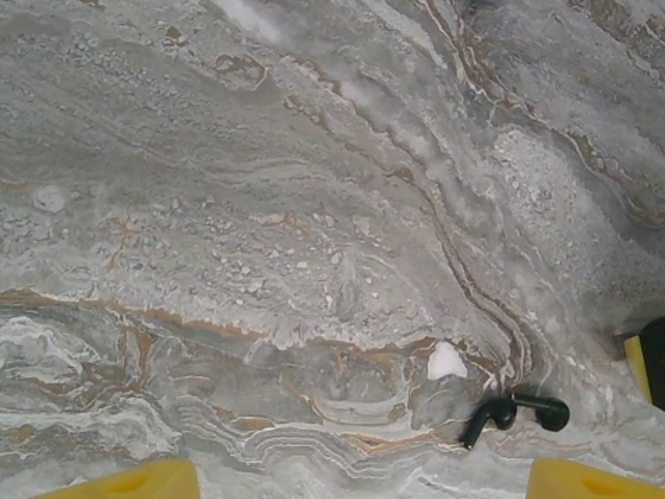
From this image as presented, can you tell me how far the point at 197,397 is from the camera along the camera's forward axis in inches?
8.36

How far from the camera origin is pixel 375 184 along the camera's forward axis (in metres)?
0.257

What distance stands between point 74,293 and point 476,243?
0.593ft

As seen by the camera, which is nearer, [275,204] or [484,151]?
[275,204]

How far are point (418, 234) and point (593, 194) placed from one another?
0.118 m

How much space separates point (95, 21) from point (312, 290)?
13.8 centimetres

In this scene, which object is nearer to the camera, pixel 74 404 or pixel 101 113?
pixel 74 404

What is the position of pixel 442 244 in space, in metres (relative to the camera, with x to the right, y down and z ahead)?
(0.054, -0.002, 0.264)

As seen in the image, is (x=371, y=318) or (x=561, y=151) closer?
(x=371, y=318)

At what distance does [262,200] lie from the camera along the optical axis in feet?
0.775

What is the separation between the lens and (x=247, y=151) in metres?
0.238

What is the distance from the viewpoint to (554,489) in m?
0.076

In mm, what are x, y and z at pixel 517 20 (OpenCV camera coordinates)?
(103, -127, 307)

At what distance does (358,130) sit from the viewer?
259 millimetres

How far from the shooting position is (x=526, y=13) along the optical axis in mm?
310

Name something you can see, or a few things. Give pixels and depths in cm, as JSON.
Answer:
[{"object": "wireless bluetooth earbuds", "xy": [503, 413], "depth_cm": 25.3}]

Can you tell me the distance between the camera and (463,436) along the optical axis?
249 mm

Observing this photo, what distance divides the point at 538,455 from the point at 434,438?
0.202 ft
